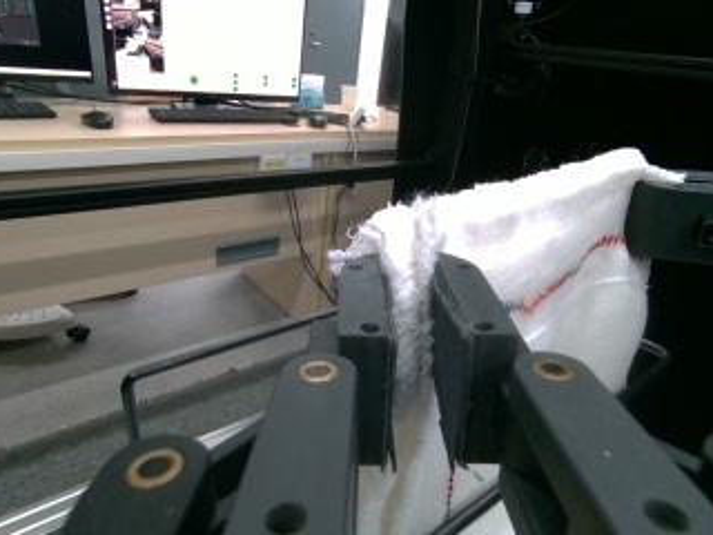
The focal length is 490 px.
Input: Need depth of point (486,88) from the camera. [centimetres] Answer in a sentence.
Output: Point (486,88) has a depth from the camera of 131.2 centimetres.
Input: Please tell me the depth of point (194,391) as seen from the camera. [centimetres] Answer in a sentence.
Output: Point (194,391) is at a depth of 146.4 centimetres.
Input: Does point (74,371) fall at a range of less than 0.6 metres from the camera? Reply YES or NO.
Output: NO.
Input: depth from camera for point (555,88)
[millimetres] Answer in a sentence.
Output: The depth of point (555,88) is 1277 millimetres.
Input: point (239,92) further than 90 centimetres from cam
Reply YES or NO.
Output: YES.
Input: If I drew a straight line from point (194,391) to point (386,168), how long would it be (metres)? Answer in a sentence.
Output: A straight line from point (194,391) to point (386,168) would be 0.876 metres long.
